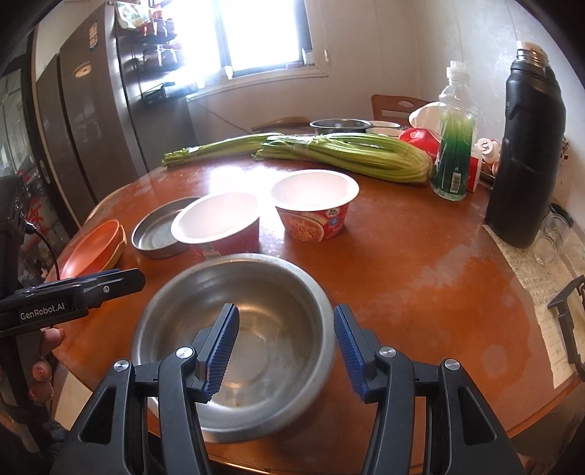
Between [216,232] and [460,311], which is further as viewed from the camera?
[216,232]

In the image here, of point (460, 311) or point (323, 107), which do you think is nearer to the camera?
point (460, 311)

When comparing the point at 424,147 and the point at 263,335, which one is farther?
the point at 424,147

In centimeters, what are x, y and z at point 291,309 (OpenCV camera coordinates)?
(0.2, 4.5, 16.6)

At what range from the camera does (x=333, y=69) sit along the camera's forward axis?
1.000 meters

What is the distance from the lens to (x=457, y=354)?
13.0 cm

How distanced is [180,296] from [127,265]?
0.621 ft

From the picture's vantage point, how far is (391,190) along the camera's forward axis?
1.099 feet

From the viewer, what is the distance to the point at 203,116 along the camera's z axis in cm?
124.4

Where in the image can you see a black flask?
(527, 145)

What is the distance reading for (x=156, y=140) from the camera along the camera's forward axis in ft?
3.096

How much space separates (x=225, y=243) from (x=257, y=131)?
133.6 cm

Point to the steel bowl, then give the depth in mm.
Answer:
(268,341), 170 mm

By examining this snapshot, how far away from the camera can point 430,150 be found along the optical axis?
33.0cm

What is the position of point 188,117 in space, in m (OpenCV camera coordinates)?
(-0.662, -0.877, 1.191)

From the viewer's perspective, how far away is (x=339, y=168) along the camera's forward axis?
16.68 inches

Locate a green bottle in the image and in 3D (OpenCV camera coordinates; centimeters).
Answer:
(453, 145), at (24.8, -15.7, 24.4)

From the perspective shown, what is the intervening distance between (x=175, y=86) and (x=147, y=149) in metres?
0.362

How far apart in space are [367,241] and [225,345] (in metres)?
0.204

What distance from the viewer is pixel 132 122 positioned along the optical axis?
0.747 m
